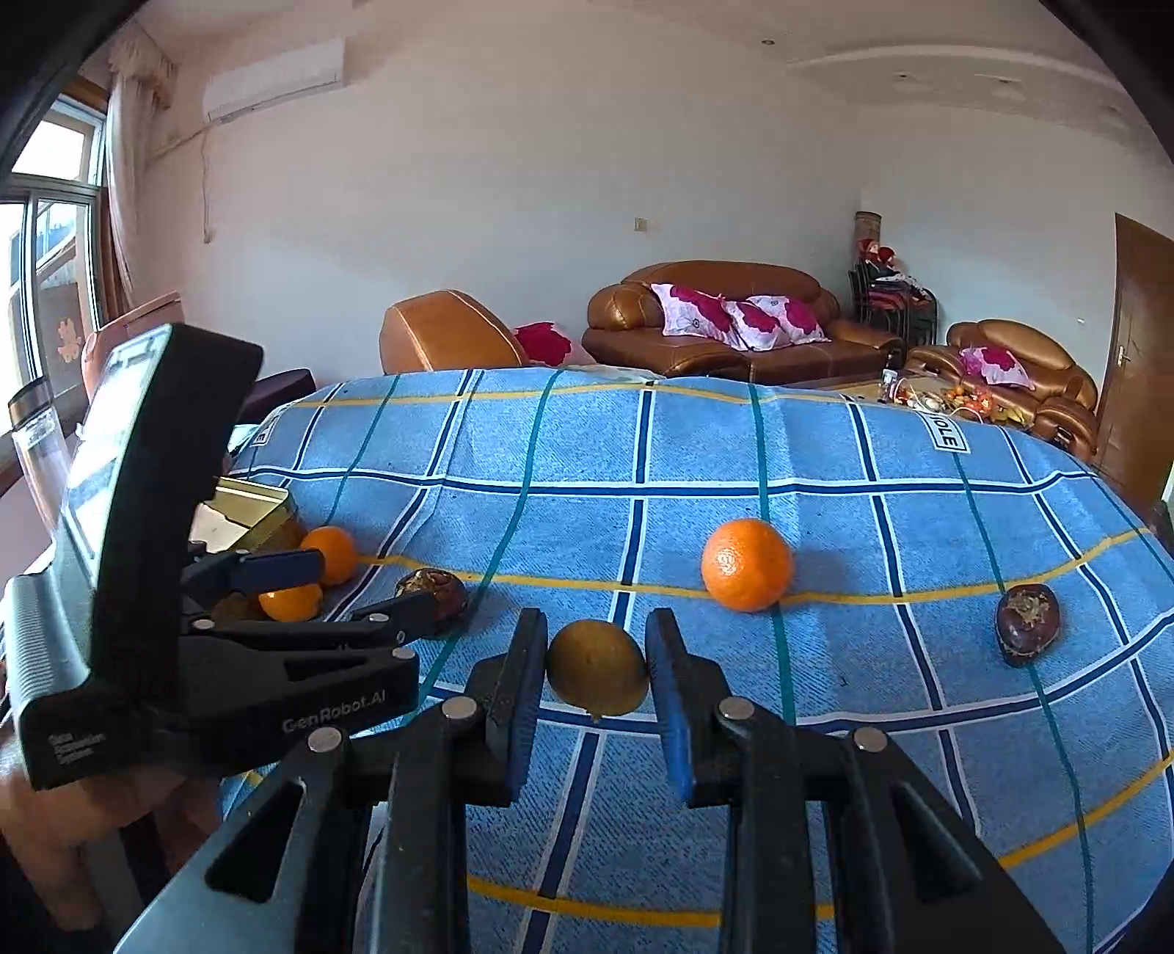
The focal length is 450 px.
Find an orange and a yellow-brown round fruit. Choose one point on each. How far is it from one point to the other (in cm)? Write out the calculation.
Orange: at (748, 564), depth ≈ 19.7 cm
Yellow-brown round fruit: at (596, 671), depth ≈ 11.1 cm
Gap across the image ≈ 7.2 cm
Depth gap = 19.7 - 11.1 = 8.6 cm
Distance = √(gap across the image² + depth gap²) = √(7.2² + 8.6²) = 11.2 cm
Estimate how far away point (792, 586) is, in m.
0.219
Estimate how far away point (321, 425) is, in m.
0.362
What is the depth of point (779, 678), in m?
0.173
